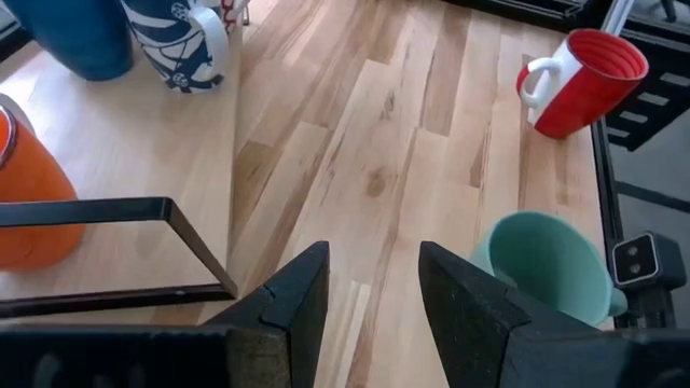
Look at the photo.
A person stands in front of the camera, facing it. Which of their hands, right or left, is nearer to the red mug located at (583,80)?
Answer: Left.
If every pixel's y were replaced by height minus y, which side would the green mug located at (533,251) land on, right or left?
Answer: Right.
If this image were projected onto a thin translucent screen, which side of the orange mug located at (35,246) would the handle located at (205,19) seem to be on, right or left, to someone standing behind the screen?
Answer: Left.
If I put my fingers on the right side of the green mug located at (533,251), from the camera's view, are they between the green mug located at (533,251) and the orange mug located at (35,246)?
Answer: No.
If you index the photo as a matrix with rows counted from the top, does the green mug located at (533,251) sit in an earlier row than the red mug located at (583,80)?
Answer: No.
To shove the handle toward the middle of the image, which side of it do you press on, right or left?
Answer: Left.
